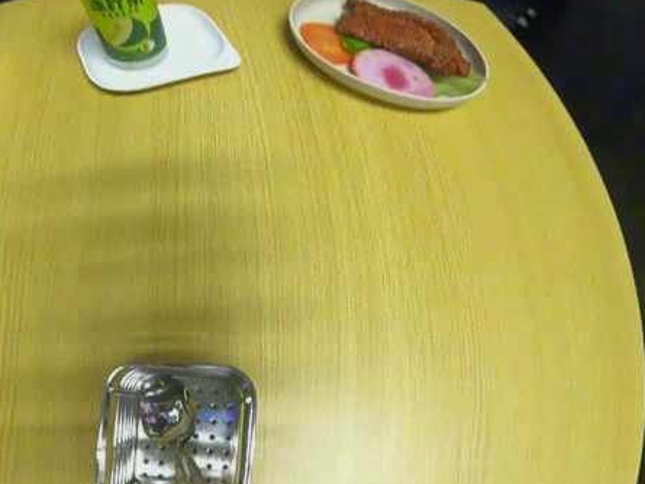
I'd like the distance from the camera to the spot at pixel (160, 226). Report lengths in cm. Its depth is about 34.3 centimeters.
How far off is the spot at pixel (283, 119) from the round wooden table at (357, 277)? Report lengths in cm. Around 16.8 centimeters, point to point.
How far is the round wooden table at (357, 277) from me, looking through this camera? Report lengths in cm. Roughly 34.7 centimeters.
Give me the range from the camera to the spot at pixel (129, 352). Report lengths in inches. Maybe 11.7 inches.
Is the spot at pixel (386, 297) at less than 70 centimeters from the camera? yes
